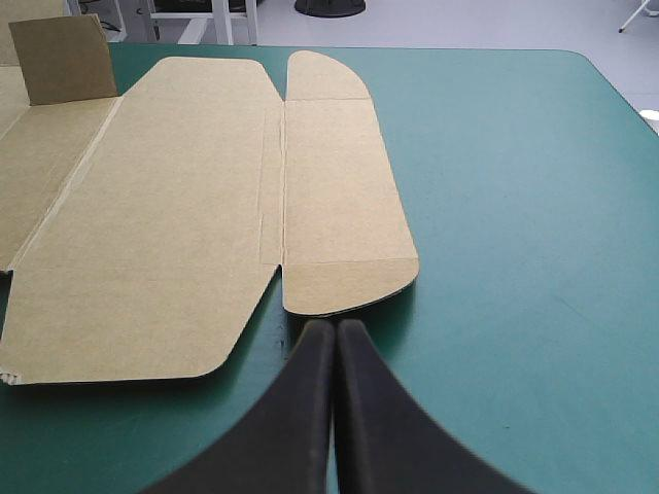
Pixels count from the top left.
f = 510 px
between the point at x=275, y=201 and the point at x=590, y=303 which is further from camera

the point at x=275, y=201

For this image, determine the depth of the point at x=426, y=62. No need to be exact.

0.68 m

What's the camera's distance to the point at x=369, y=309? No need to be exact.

0.34 m

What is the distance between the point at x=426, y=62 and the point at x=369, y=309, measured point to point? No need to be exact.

0.44 m

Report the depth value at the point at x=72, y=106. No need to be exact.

0.55 m

